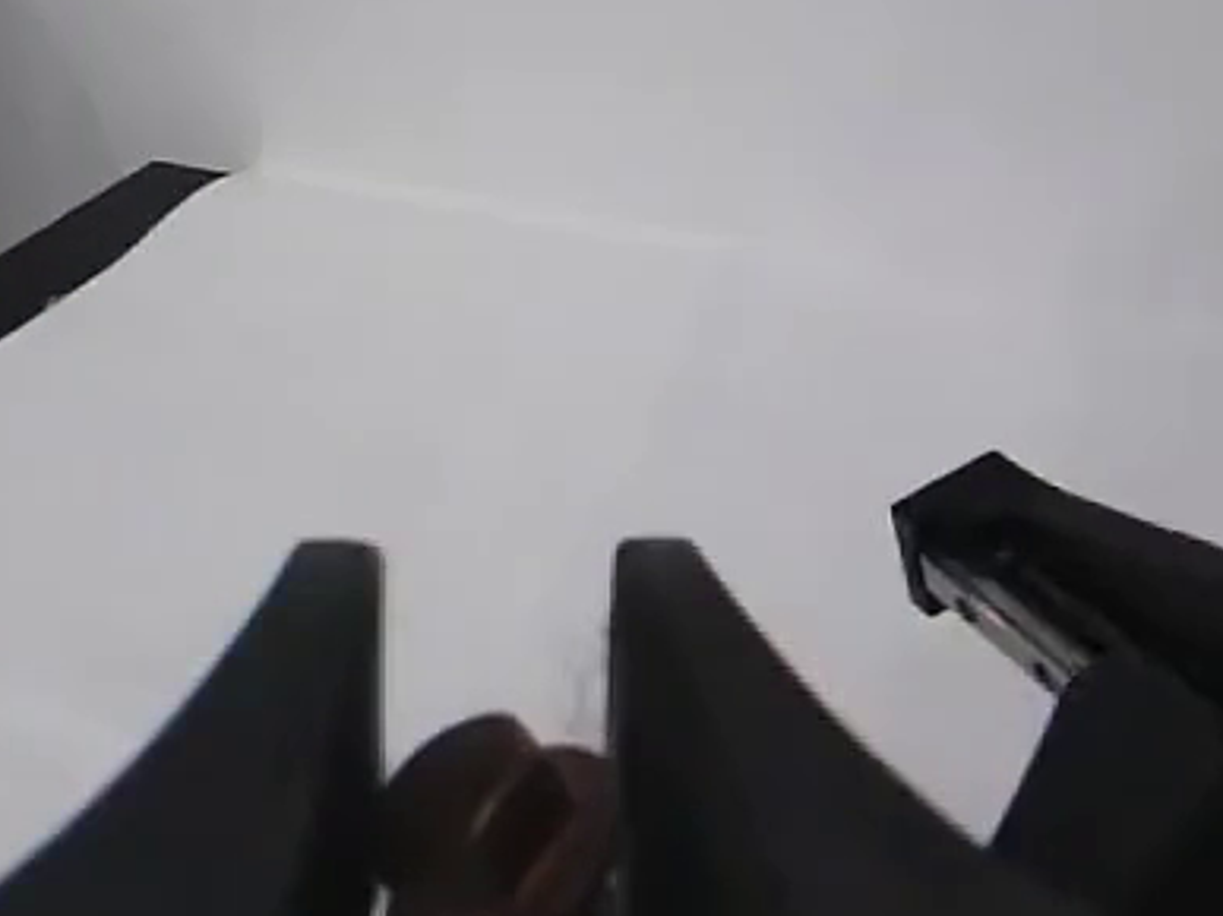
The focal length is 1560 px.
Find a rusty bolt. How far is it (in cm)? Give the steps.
Pixel: (497, 822)
Endpoints: (380, 852), (611, 852)
Apparent span = 611 - 380 = 231 px
Real span ≈ 1.6 cm
Distance = focal length × real span / apparent span = 1560 × 1.6 / 231 = 10.8 cm
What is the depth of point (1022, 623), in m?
0.21
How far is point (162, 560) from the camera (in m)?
0.53
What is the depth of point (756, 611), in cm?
49.6
